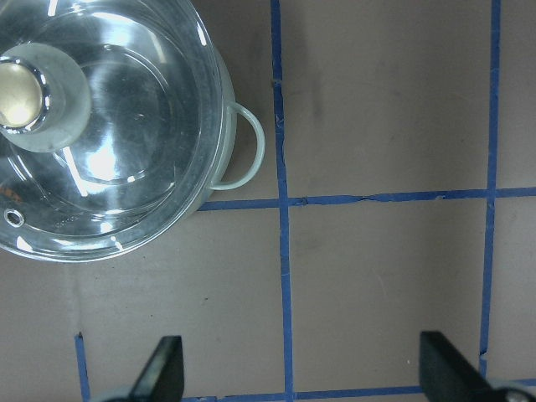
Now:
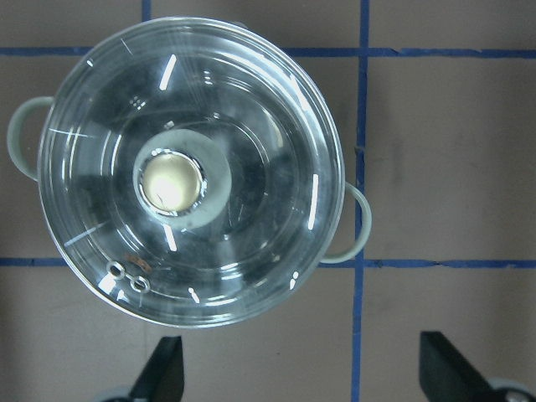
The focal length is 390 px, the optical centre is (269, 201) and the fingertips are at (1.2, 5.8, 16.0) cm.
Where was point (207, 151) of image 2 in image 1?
[60, 64]
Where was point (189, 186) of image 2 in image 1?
[31, 100]
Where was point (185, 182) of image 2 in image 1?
[26, 95]
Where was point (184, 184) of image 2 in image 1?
[26, 98]
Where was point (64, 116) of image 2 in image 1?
out of view
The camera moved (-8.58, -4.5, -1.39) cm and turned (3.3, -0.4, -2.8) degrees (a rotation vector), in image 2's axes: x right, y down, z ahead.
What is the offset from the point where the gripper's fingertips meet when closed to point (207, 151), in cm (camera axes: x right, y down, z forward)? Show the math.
Same point in image 1: (60, 64)
Lens distortion: small
Without the rotation = (60, 64) rotated by (-3.3, 0.4, 2.8) degrees = (74, 80)
Disparity in x = 74 - 207 = -133 px
Pixels from centre = 74 - 269 = -195 px
Depth = (focal length * move right - pixels from centre * move ahead) / disparity = (390 * (-8.58) - (-195) * (-1.39)) / (-133) = (-3346.2 - 271.05) / (-133) = -3617.25 / (-133) = 27.2 cm
Right of the camera = (x - centre x) * depth / focal length = (207 - 269) * 27.2 / 390 = -4.3 cm
Down from the camera = (y - centre y) * depth / focal length = (151 - 201) * 27.2 / 390 = -3.5 cm
Offset = (right, down, depth) - fingertips = (-4.3, -3.5, 27.2) - (1.2, 5.8, 16.0) = (-5.5, -9.3, 11.2) cm
Between the fingers? no
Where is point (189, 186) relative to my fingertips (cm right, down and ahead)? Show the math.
Same point in image 1: (31, 100)
Lens distortion: small
Without the rotation = (31, 100) rotated by (-3.3, 0.4, 2.8) degrees = (43, 113)
Disparity in x = 43 - 189 = -146 px
Pixels from centre = 43 - 269 = -226 px
Depth = (focal length * move right - pixels from centre * move ahead) / disparity = (390 * (-8.58) - (-226) * (-1.39)) / (-146) = (-3346.2 - 314.14) / (-146) = -3660.34 / (-146) = 25.1 cm
Right of the camera = (x - centre x) * depth / focal length = (189 - 269) * 25.1 / 390 = -5.1 cm
Down from the camera = (y - centre y) * depth / focal length = (186 - 201) * 25.1 / 390 = -1.0 cm
Offset = (right, down, depth) - fingertips = (-5.1, -1.0, 25.1) - (1.2, 5.8, 16.0) = (-6.3, -6.8, 9.1) cm
Between the fingers? no
